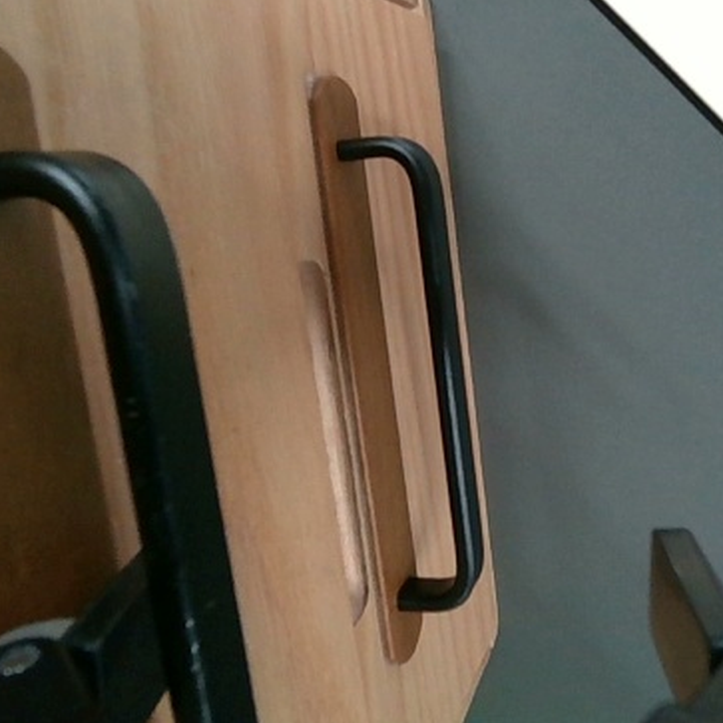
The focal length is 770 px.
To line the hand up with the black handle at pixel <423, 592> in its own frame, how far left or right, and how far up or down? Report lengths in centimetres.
left 0.6 cm and down 7.4 cm
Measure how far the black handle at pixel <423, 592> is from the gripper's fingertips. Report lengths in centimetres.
13.5 cm
